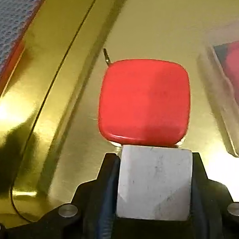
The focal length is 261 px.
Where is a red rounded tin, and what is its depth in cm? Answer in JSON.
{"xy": [144, 101], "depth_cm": 11.8}
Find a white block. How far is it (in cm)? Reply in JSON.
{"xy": [153, 184], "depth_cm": 10.1}
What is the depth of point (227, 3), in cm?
17.7
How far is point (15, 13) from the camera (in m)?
0.189
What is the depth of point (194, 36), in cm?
17.0
